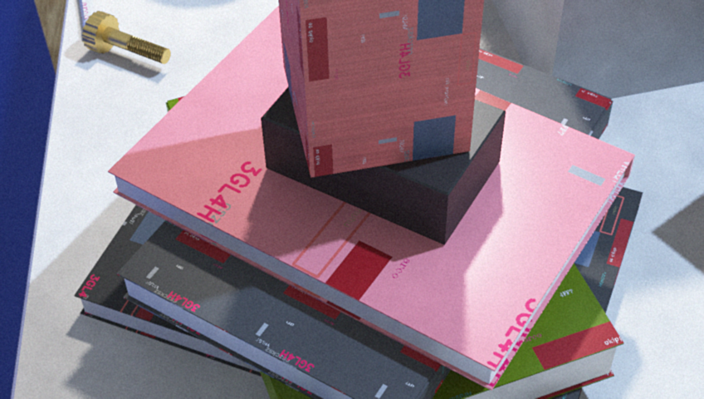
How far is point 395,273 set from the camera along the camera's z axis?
1.586ft

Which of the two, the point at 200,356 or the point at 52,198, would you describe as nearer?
the point at 200,356

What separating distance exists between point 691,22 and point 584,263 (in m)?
0.159

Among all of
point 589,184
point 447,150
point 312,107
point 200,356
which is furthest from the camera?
point 200,356

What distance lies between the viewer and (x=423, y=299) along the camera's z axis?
1.557 feet

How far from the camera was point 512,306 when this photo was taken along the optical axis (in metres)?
0.472

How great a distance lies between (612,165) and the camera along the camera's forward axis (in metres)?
0.521

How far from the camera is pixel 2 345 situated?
125.4 centimetres

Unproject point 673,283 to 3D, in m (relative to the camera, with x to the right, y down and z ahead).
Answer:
(0.160, 0.042, 0.573)

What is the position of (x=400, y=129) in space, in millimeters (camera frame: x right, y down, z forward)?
(20, -28, 462)

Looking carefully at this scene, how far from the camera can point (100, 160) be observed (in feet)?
2.076

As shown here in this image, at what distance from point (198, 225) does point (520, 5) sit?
25.4cm

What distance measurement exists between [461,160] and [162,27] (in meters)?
0.291

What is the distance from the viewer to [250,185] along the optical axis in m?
0.516

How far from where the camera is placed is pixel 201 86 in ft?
1.833

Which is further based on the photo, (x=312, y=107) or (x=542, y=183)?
(x=542, y=183)

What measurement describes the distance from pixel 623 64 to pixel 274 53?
200mm
